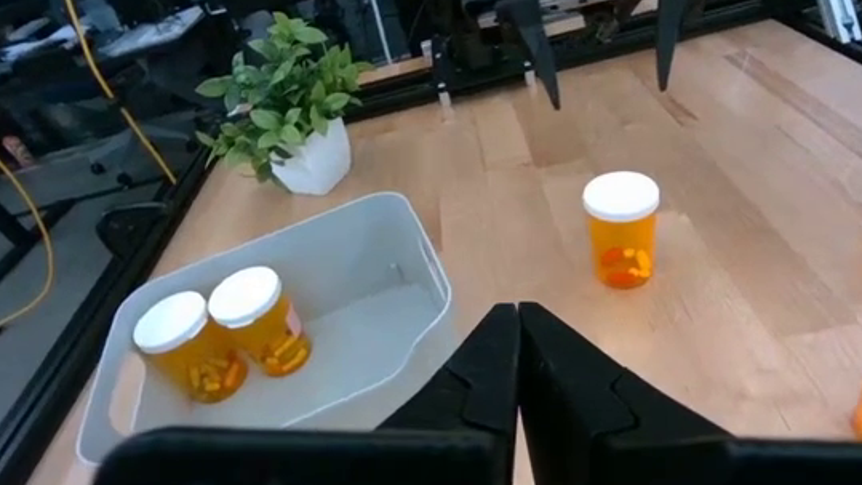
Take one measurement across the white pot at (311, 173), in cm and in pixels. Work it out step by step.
Real span ≈ 7.4 cm
Endpoints: (288, 186), (348, 141)
Span in pixels = √((348 − 288)² + (186 − 141)²) = 75 px
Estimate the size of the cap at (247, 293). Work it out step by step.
Real span ≈ 4.5 cm
Endpoints: (215, 318), (275, 273)
Span in pixels = √((275 − 215)² + (318 − 273)²) = 75 px
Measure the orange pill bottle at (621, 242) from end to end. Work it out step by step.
Real span ≈ 7.5 cm
Endpoints: (621, 172), (621, 287)
Span in pixels = 287 − 172 = 115 px
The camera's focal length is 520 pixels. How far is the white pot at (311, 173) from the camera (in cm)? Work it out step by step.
Distance = focal length × real span / span in pixels = 520 × 7.4 / 75 = 51.3 cm
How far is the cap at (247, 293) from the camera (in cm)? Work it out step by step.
Distance = focal length × real span / span in pixels = 520 × 4.5 / 75 = 31.2 cm
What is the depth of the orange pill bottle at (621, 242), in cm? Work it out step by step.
Distance = focal length × real span / span in pixels = 520 × 7.5 / 115 = 33.9 cm
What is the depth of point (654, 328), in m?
0.312
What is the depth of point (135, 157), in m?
2.832
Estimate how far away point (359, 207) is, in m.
0.353
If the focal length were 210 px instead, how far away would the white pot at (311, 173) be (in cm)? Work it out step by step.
Distance = focal length × real span / span in pixels = 210 × 7.4 / 75 = 20.7 cm
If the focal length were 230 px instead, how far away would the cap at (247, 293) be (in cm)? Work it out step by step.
Distance = focal length × real span / span in pixels = 230 × 4.5 / 75 = 13.8 cm
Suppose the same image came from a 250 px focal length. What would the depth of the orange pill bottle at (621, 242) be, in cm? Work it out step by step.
Distance = focal length × real span / span in pixels = 250 × 7.5 / 115 = 16.3 cm
